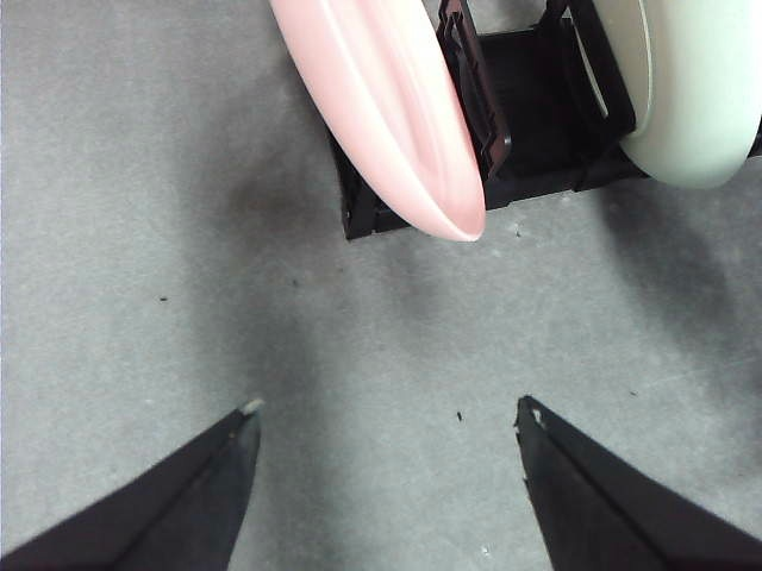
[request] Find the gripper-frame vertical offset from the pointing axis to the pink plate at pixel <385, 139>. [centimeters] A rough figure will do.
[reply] 5 up
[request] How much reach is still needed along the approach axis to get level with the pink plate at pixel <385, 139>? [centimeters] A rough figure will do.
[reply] 9
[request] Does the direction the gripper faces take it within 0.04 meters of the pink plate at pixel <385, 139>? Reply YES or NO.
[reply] NO
